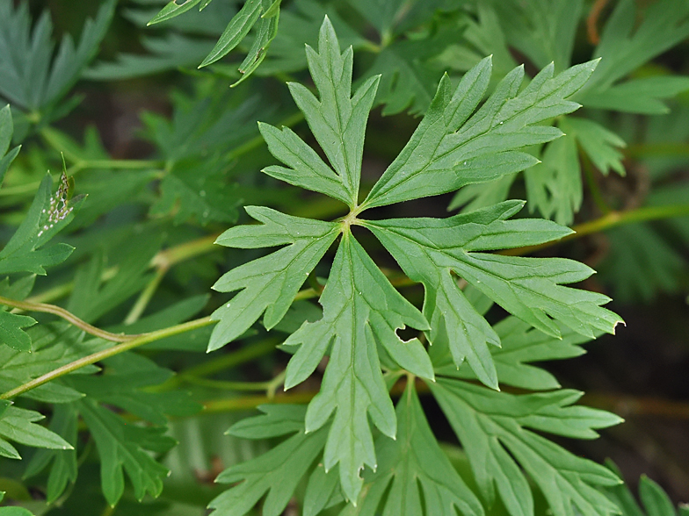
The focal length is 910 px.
Operator: What's your best estimate of how long the green leaf at pixel (355,359) is?
Robot: The overall length of the green leaf at pixel (355,359) works out to 49 mm.
Operator: Which of the green stem at pixel (254,402) and the green leaf at pixel (355,359) is the camera farther from?
Robot: In this photo, of the green stem at pixel (254,402) and the green leaf at pixel (355,359), the more distant one is the green stem.
Operator: Check whether the green leaf at pixel (355,359) measures more than 70 mm from side to side. True or false?
Robot: False
Operator: Hey, how wide's the curved stem at pixel (145,297)?
Robot: The curved stem at pixel (145,297) has a width of 3 mm.
Operator: The curved stem at pixel (145,297) is how far from the camera?
Robot: The distance between the camera and the curved stem at pixel (145,297) comes out to 256 mm.
